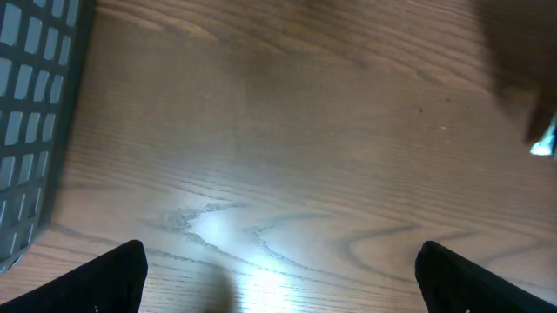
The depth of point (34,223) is 28 centimeters.
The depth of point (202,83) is 32 centimeters.
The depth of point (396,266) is 36 centimeters.
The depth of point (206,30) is 31 centimeters.
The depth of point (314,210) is 35 centimeters.
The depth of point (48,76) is 24 centimeters.
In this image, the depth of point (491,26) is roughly 35 centimeters.
